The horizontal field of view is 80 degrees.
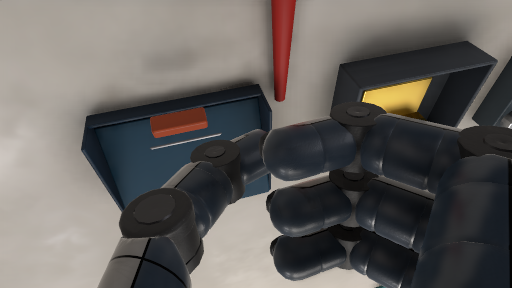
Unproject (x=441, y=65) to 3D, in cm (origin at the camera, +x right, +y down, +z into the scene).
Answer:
(16.7, -7.1, 27.3)

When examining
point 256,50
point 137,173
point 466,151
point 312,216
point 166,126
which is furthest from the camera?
point 137,173

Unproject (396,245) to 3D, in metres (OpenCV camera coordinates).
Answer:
(0.047, 0.034, 0.103)

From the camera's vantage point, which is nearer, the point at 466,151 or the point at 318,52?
the point at 466,151

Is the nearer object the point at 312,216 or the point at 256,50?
the point at 312,216

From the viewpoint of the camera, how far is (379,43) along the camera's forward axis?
0.277 metres

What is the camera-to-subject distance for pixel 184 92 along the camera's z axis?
256 millimetres

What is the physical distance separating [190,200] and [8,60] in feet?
0.638

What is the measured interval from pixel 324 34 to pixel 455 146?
0.673ft

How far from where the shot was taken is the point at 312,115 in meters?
0.319

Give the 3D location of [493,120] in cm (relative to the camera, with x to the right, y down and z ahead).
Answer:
(29.3, -2.9, 37.5)

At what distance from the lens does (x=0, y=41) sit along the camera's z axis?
0.193m

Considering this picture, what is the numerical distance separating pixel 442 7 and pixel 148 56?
25.4 centimetres

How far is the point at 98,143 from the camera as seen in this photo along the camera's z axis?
252 millimetres

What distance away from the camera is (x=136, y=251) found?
77 mm

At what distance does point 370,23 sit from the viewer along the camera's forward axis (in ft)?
0.850

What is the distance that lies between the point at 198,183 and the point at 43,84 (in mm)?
187

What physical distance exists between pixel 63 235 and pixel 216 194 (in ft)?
1.077

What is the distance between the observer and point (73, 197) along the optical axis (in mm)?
307

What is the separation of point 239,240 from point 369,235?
0.387 m

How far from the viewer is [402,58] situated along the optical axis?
28.3 centimetres

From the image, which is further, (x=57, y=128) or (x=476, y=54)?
(x=476, y=54)

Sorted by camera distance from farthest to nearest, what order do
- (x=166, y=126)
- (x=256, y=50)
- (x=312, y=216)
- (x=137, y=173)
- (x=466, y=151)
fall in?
(x=137, y=173), (x=256, y=50), (x=166, y=126), (x=312, y=216), (x=466, y=151)
